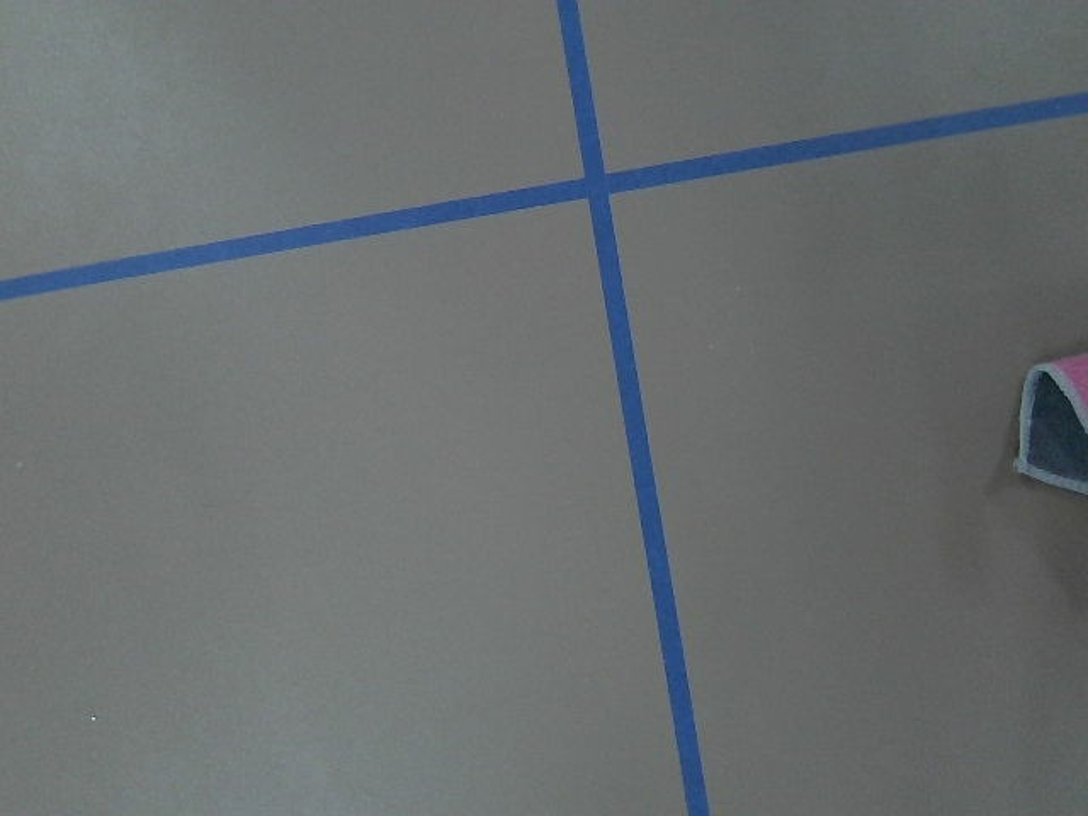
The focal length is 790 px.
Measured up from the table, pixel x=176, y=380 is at 0.0 inches.
